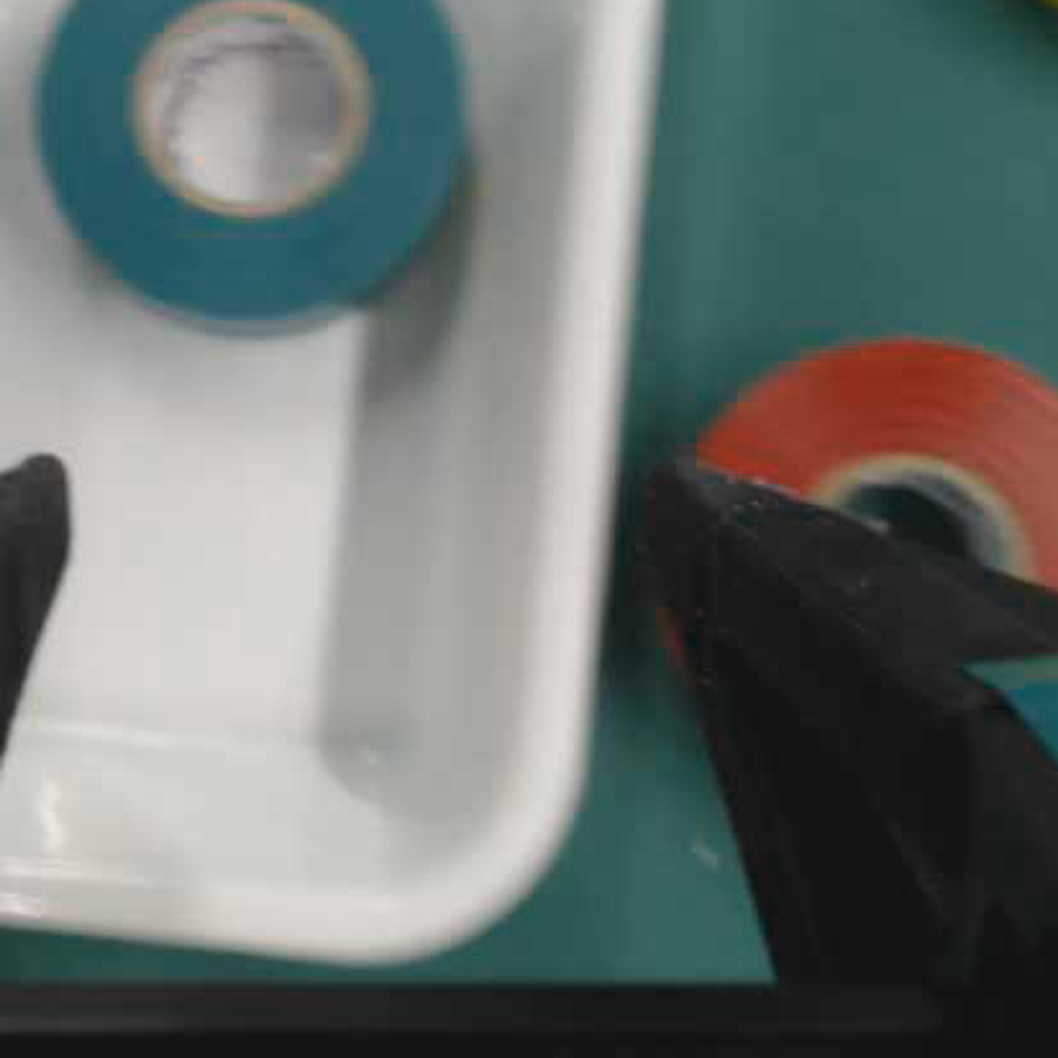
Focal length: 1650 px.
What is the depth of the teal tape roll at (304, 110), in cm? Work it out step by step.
Real span ≈ 6.9 cm
Edges: (39, 110), (462, 110)
Apparent span = 462 − 39 = 423 px
Depth = focal length × real span ÷ apparent span = 1650 × 6.9 ÷ 423 = 26.9 cm
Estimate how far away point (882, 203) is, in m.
0.285
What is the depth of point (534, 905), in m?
0.273
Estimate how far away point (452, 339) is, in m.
0.280
